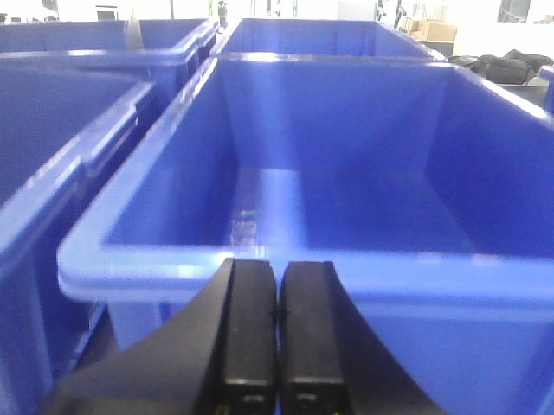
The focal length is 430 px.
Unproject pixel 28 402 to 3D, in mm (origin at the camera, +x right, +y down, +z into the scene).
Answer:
(-141, 127, 254)

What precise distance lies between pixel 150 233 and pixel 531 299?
0.21 meters

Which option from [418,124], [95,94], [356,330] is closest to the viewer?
[356,330]

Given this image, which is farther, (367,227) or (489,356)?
(367,227)

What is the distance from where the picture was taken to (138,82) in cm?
49.3

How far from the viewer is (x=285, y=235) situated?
50.2 centimetres

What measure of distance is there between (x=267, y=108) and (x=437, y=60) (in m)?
0.25

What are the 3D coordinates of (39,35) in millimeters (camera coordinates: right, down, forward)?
(-432, -290, 815)

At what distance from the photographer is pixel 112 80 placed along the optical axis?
0.50 meters

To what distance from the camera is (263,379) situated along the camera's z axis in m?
0.08

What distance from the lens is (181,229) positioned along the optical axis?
36.7cm

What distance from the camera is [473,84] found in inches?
20.63

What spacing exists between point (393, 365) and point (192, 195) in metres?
0.35

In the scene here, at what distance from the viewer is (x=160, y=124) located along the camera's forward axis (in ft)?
1.15

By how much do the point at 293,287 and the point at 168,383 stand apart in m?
0.04

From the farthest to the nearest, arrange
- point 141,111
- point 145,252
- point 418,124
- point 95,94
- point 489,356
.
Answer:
point 418,124, point 95,94, point 141,111, point 489,356, point 145,252

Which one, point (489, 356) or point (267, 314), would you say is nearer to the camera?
point (267, 314)

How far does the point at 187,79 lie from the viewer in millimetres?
541

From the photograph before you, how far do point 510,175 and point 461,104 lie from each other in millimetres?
153

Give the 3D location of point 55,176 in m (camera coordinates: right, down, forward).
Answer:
(-0.134, -0.007, 0.272)

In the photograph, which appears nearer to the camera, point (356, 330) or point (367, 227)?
point (356, 330)

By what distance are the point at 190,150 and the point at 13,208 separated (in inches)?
7.26

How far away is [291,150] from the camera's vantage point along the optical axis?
0.65 metres
